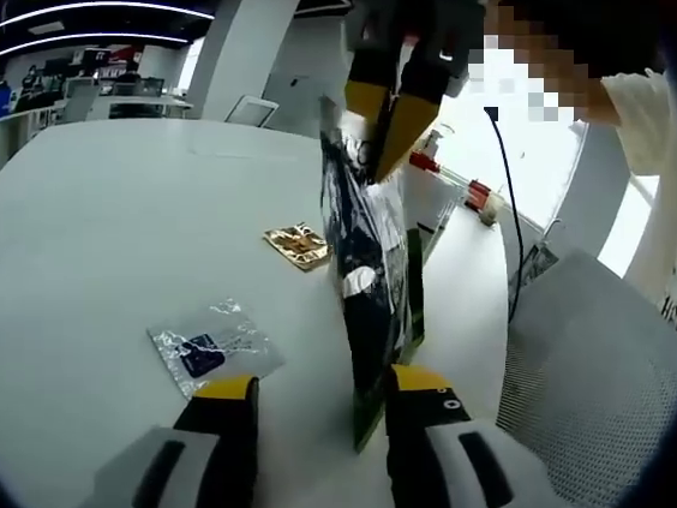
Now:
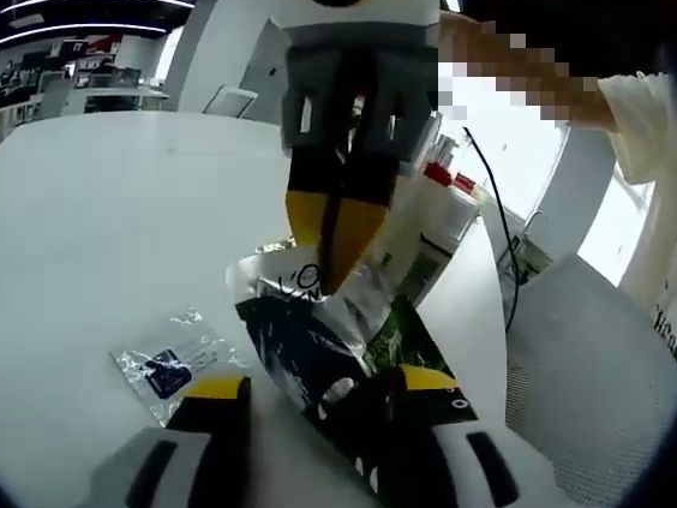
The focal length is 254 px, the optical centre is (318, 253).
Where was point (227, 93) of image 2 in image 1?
[248, 102]
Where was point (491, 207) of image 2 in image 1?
[506, 213]
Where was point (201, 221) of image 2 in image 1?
[221, 210]
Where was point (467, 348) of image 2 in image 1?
[465, 333]
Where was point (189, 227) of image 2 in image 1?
[210, 214]
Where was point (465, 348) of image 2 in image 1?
[463, 332]
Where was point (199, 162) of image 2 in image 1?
[222, 164]
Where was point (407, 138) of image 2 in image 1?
moved
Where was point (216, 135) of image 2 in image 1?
[238, 141]
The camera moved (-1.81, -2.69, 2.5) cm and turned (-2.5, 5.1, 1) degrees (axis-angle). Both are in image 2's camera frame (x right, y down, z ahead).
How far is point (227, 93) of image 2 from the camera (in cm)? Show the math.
In image 1: (248, 102)
Lens distortion: too large to triangulate
Depth by eye ≈ 95.6 cm
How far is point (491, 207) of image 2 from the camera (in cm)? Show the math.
In image 1: (506, 213)
Lens distortion: too large to triangulate
Depth by eye ≈ 193.6 cm
